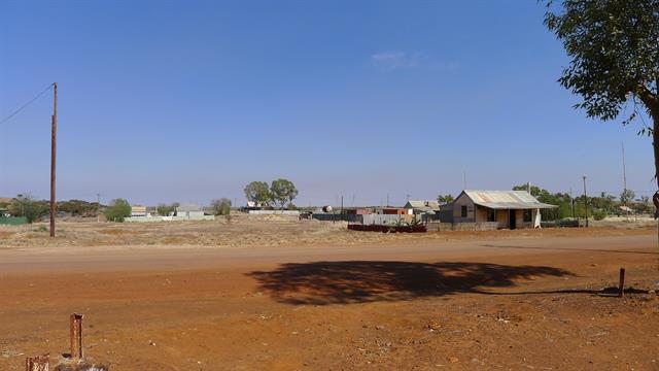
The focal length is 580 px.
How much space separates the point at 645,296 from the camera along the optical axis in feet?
34.4

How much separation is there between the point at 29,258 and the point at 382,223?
1614 inches

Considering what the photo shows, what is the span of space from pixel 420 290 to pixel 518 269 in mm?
5308

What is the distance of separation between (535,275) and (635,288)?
5604 millimetres

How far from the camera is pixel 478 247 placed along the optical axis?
29.1 meters

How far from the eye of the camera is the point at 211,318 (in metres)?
9.32

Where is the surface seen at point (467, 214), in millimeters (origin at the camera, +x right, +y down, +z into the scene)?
(12751, 2702, 53438)

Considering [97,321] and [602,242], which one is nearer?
[97,321]

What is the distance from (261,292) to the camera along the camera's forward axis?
1436 centimetres

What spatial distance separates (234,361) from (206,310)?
495 centimetres

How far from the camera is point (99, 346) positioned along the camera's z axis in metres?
6.89

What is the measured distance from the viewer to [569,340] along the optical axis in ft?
25.2

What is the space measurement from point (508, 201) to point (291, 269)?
40.6 meters

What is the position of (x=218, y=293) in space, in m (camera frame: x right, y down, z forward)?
(-2.70, 2.63, 14.16)

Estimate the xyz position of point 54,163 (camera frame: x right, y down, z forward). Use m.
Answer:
(-16.86, -1.36, 35.53)

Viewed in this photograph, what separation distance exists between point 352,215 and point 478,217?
27.0 metres

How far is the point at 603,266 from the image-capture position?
2003 centimetres

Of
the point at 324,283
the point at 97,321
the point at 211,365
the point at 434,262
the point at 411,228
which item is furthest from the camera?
the point at 411,228

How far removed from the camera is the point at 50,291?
45.0ft

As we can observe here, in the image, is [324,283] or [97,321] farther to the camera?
[324,283]

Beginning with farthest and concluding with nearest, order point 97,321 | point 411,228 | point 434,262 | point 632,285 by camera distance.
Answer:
point 411,228
point 434,262
point 632,285
point 97,321

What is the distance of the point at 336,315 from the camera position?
930 cm

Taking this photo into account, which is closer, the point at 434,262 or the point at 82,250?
the point at 434,262
